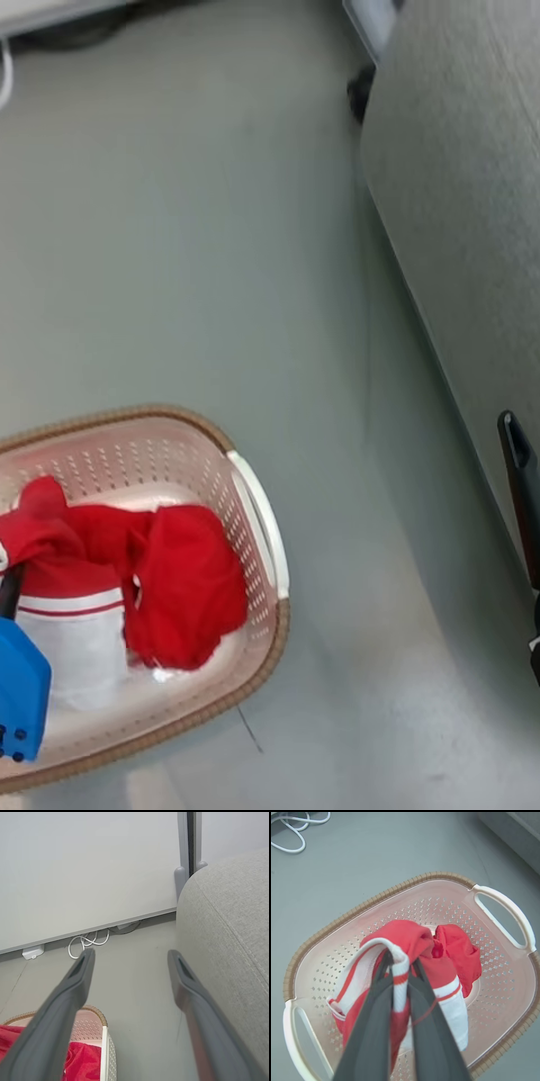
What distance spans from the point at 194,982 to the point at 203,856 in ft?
2.222

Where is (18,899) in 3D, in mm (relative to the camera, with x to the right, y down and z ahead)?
(-437, -176, 668)

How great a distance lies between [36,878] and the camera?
625mm

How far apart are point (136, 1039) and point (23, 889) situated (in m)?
0.633

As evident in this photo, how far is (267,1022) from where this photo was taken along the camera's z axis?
160mm

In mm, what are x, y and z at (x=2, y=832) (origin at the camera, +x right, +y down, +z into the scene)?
(-398, -344, 524)

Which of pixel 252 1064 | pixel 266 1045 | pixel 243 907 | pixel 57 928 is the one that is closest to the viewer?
pixel 252 1064

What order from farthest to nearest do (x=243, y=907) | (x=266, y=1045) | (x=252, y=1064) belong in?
(x=243, y=907) → (x=266, y=1045) → (x=252, y=1064)

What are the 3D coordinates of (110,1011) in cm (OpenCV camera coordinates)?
(-7.7, 20.0, 56.0)

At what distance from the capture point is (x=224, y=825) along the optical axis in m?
0.569

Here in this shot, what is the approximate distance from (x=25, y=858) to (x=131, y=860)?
0.349 m

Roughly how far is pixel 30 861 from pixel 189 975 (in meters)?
0.691

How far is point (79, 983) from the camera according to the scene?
81 millimetres

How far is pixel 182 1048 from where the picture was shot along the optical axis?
0.443 metres

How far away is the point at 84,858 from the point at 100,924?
0.880 ft

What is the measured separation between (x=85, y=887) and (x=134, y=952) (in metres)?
0.307

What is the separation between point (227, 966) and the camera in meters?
0.218

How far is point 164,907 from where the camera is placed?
752 mm

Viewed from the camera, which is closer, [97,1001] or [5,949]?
[97,1001]

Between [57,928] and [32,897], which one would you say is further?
[57,928]

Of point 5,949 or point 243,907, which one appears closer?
point 243,907

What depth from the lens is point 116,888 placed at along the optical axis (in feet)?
2.228

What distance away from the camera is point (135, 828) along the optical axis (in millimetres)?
555
